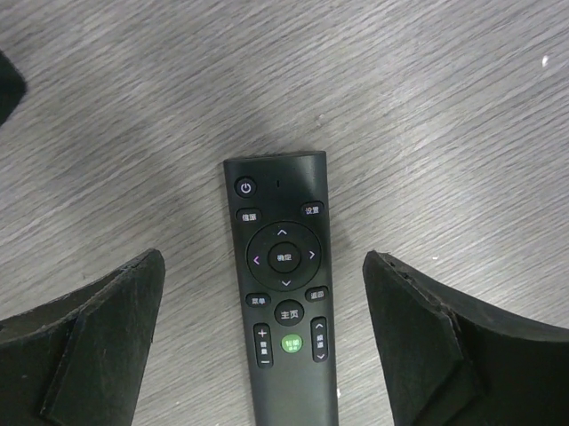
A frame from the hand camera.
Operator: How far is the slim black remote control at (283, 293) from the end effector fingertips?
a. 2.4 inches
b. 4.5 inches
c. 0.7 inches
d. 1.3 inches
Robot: c
